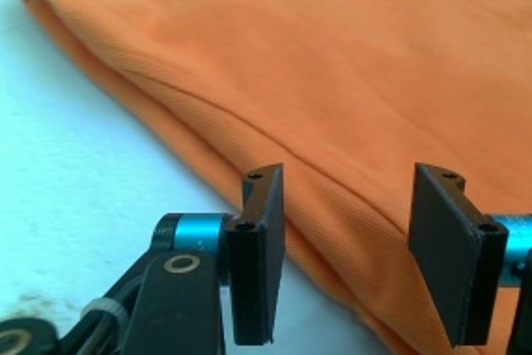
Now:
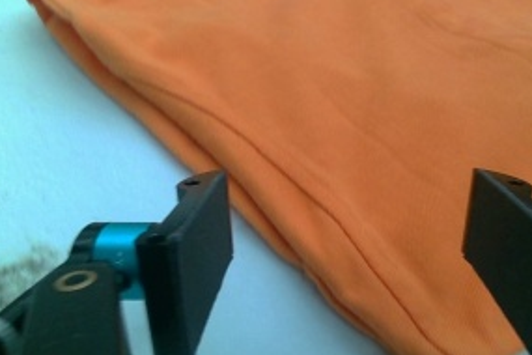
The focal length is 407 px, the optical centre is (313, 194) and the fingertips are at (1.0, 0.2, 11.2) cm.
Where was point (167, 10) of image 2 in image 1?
out of view
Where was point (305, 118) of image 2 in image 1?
[343, 110]
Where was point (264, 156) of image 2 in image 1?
[299, 158]
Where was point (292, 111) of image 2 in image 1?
[326, 101]
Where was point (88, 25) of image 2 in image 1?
[72, 6]
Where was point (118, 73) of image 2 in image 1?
[112, 65]
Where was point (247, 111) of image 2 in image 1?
[272, 104]
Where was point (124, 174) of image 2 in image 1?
[128, 192]
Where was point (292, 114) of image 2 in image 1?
[327, 106]
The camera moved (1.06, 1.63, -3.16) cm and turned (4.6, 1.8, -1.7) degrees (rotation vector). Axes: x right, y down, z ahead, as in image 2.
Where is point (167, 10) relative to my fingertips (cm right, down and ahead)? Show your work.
Match in image 1: out of view, so can't triangulate
Estimated depth ≈ 22.8 cm
Right of the camera ≈ -8.3 cm
Down from the camera ≈ -10.4 cm
From the fingertips = (right, down, depth) − fingertips = (-8.3, -10.4, 22.8) − (1.0, 0.2, 11.2) = (-9.3, -10.6, 11.6) cm
Between the fingers? no
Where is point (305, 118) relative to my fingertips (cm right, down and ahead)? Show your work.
Match in image 1: (343, 110)
Lens distortion: small
With the camera's turn undone = (343, 110) rotated by (-4.6, -1.8, 1.7) degrees = (332, 144)
Parallax in x = 332 − 305 = 27 px
Pixels from centre = 332 − 313 = 19 px
Depth = (focal length × move right − pixels from centre × move ahead) / parallax = (407 × 1.06 − 19 × (-3.16)) / 27 = (431.42 − (-60.04)) / 27 = 491.46 / 27 = 18.2 cm
Right of the camera = (x − centre x) × depth / focal length = (305 − 313) × 18.2 / 407 = -0.4 cm
Down from the camera = (y − centre y) × depth / focal length = (118 − 194) × 18.2 / 407 = -3.4 cm
From the fingertips = (right, down, depth) − fingertips = (-0.4, -3.4, 18.2) − (1.0, 0.2, 11.2) = (-1.4, -3.6, 7.0) cm
Between the fingers? no
